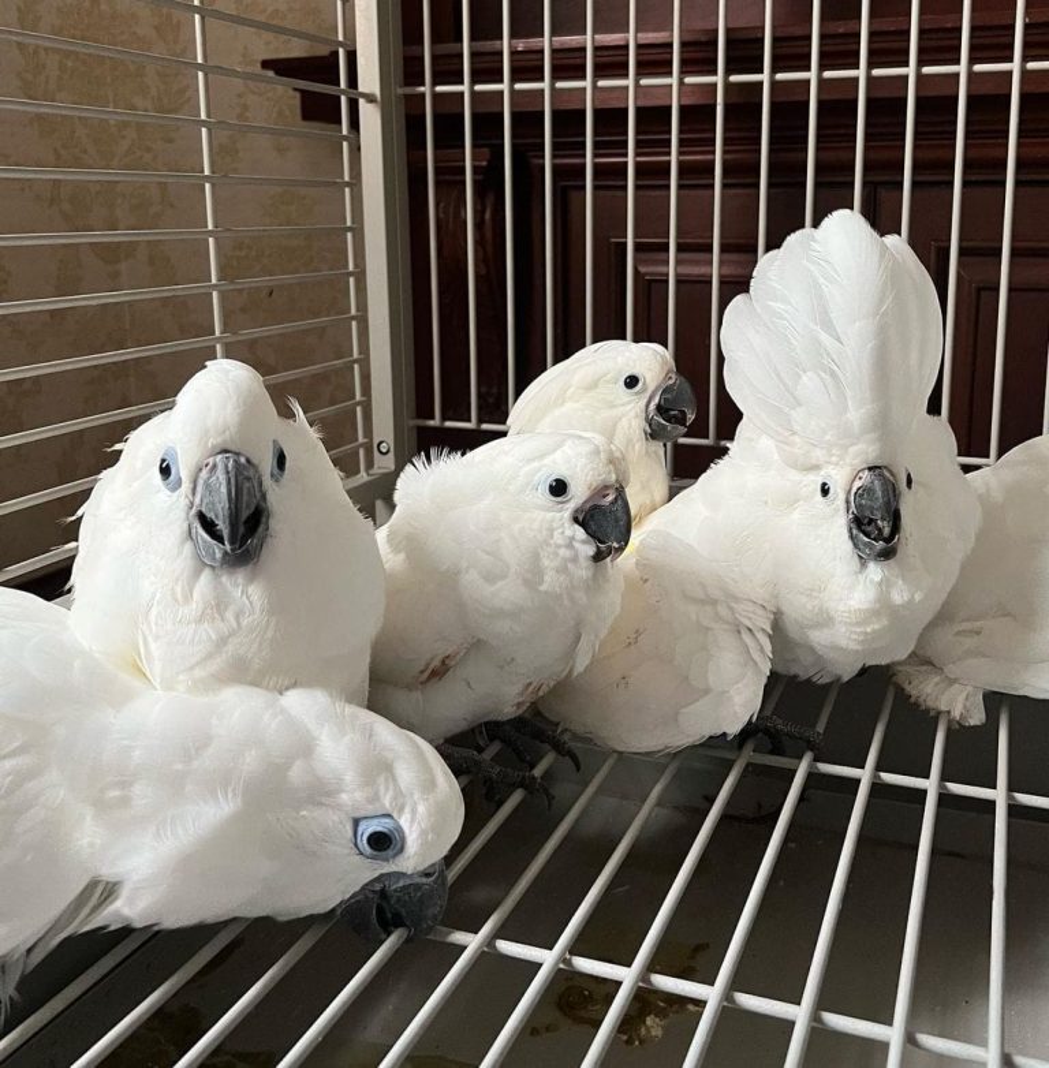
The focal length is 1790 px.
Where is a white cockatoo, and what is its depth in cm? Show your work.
Position in the image: (794, 507)
Endpoints: (667, 749), (913, 253)
Size in pixels = sqrt((913 - 667)**2 + (749 - 253)**2) = 554 px
Physical size ~ 23.0 cm
Distance = focal length * physical size / size in pixels = 1790 * 23.0 / 554 = 74.3 cm
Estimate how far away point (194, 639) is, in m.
0.627
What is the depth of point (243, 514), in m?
0.613
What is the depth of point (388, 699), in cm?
73.0
